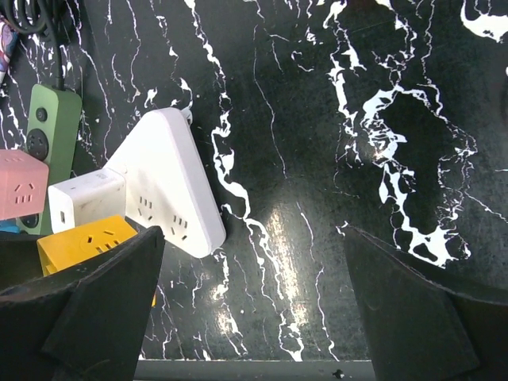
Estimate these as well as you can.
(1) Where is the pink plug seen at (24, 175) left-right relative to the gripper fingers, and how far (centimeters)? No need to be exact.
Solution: 24 cm left
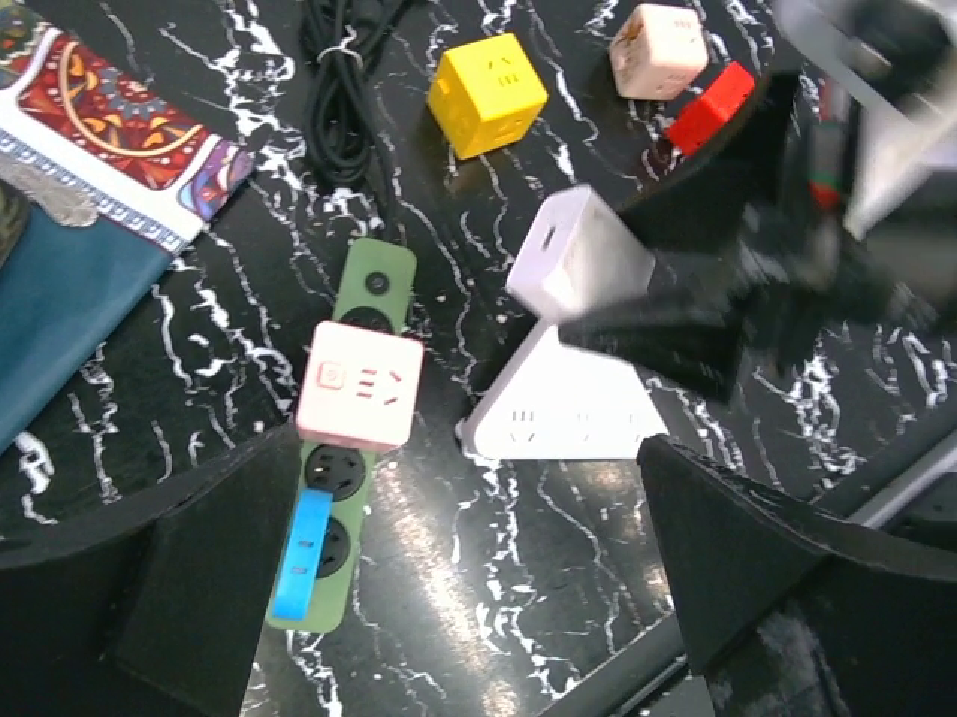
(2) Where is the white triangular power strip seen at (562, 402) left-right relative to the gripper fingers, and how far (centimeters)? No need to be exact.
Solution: 6 cm right
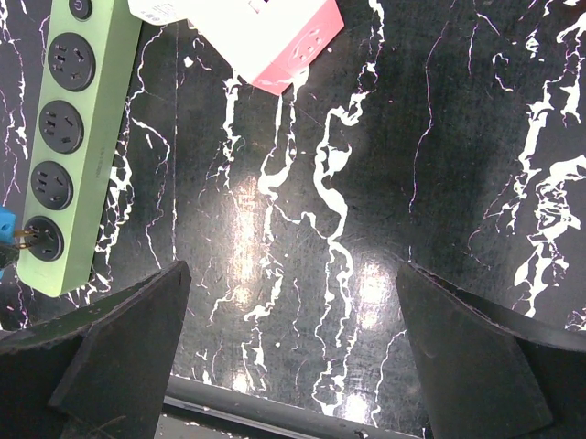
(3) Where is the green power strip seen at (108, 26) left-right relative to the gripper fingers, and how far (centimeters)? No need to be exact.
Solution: 12 cm left
